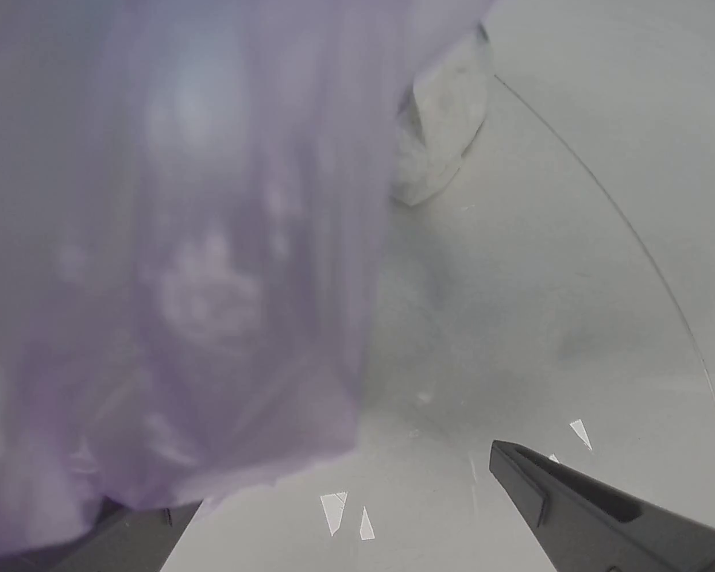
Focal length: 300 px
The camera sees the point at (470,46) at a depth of 13.5 cm.
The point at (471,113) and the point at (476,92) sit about 1.4 cm from each other.
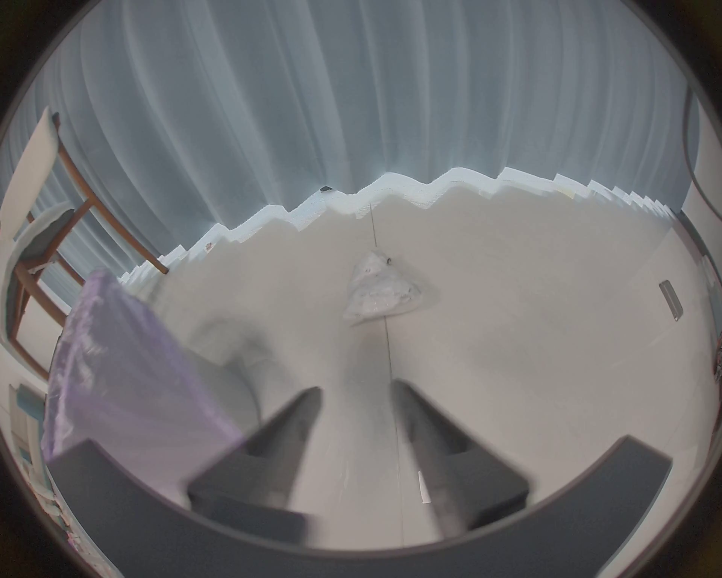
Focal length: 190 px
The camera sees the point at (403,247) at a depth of 34.8 cm.
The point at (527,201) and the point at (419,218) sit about 28.2 cm from each other.
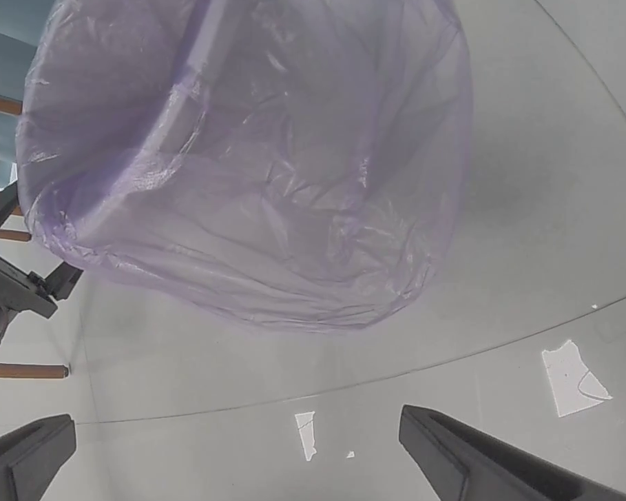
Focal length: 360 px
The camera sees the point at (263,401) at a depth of 35.6 cm.
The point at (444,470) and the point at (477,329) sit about 21.0 cm from each other.
